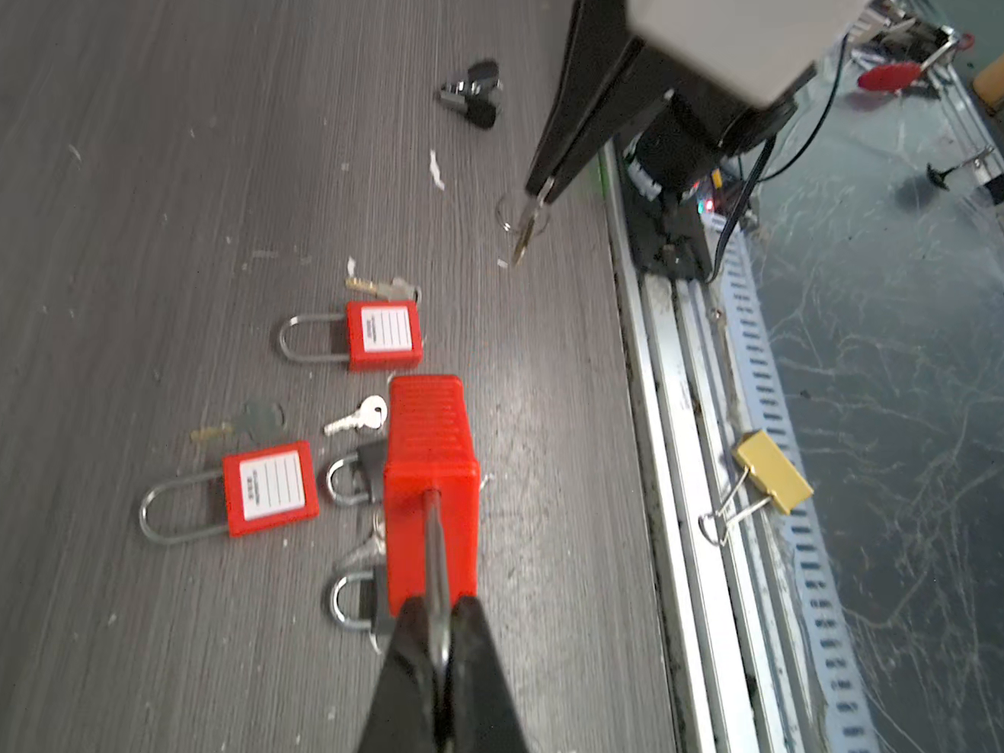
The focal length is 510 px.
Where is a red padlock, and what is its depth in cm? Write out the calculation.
Position in the image: (430, 470)
Edge pixels: (383, 494), (479, 498)
Size in the image = sqrt((479 - 383)^2 + (498 - 494)^2) = 96 px
Actual size: about 2.0 cm
Depth = focal length * actual size / size in the image = 510 * 2.0 / 96 = 10.6 cm
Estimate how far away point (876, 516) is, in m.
0.38
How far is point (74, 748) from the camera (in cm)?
22.6
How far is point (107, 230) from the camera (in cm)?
32.2
